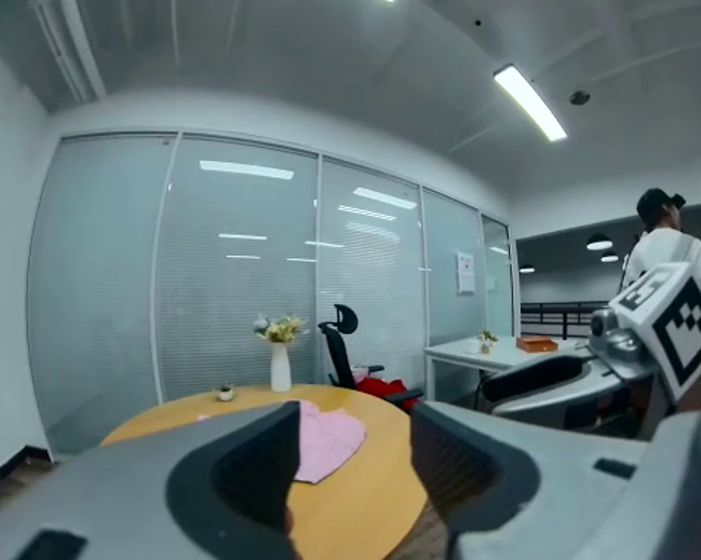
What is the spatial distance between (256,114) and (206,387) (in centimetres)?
203.2

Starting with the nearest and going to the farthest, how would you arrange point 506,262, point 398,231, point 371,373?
point 371,373, point 398,231, point 506,262

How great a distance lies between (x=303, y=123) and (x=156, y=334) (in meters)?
1.92

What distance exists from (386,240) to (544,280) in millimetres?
3212

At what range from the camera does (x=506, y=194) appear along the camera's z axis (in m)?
3.12

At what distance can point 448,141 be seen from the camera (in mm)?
2524

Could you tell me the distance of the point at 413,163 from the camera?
218.4 centimetres

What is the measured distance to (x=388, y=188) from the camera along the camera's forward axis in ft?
6.55

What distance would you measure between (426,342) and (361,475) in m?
1.75

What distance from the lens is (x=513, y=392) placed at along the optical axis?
16.4cm

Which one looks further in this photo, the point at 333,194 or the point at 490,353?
the point at 333,194

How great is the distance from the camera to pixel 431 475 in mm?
78

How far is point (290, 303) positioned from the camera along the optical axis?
59.06 inches

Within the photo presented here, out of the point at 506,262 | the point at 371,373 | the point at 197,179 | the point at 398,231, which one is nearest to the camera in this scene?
the point at 197,179

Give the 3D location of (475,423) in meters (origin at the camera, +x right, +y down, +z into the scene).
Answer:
(0.048, 0.055, 0.069)

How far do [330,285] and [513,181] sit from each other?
3.50 meters

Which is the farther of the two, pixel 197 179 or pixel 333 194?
pixel 333 194

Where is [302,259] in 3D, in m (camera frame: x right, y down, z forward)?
(-0.342, -0.149, 1.569)

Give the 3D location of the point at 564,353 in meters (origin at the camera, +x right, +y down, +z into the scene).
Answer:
(0.197, 0.066, 0.148)

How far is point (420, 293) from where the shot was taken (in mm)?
2019

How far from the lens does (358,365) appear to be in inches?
57.40

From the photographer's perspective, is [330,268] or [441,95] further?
[441,95]

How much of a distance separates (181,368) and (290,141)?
71.25 inches
